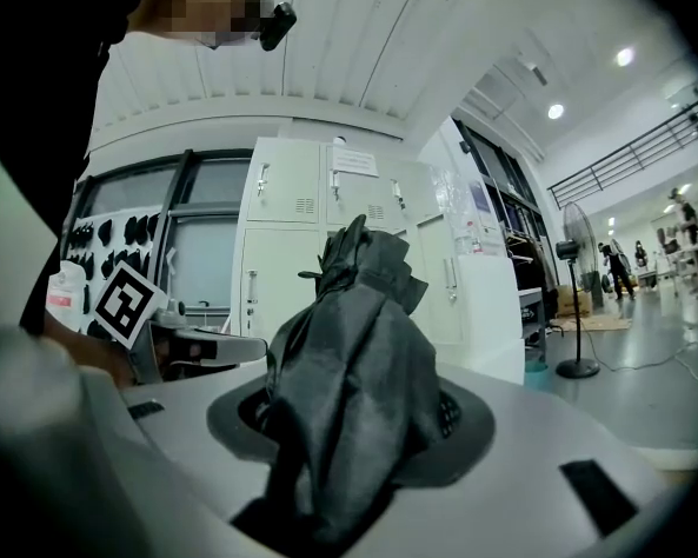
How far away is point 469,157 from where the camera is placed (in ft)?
6.17

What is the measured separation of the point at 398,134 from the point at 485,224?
4.392ft

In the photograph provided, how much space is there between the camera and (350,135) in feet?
4.43

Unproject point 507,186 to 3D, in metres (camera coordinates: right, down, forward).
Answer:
(3.224, -1.852, 2.593)

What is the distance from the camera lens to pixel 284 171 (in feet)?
2.08

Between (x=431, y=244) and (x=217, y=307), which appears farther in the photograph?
(x=217, y=307)

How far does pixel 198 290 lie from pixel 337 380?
1.59 meters

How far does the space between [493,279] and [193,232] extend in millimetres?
2119

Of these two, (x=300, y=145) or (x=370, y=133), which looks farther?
(x=370, y=133)

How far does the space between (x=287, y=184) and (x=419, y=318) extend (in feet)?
2.31

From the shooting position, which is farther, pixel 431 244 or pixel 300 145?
pixel 300 145

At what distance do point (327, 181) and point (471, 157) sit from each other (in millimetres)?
2571

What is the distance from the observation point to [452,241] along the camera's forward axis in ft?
1.63

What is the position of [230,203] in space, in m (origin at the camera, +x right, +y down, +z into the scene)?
(-1.021, -0.641, 1.286)

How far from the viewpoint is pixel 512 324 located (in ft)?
2.49

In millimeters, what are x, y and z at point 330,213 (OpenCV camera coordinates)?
(-73, -250, 651)

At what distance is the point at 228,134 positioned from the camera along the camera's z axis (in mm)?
1162

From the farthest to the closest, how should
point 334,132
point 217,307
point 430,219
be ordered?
1. point 334,132
2. point 217,307
3. point 430,219

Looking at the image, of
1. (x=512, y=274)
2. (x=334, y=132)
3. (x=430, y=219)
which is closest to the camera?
(x=430, y=219)

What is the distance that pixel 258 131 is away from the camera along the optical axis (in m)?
1.20

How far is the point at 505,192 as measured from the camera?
8.104 ft

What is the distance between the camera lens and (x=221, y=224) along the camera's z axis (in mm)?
1274

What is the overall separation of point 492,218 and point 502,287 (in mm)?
1490
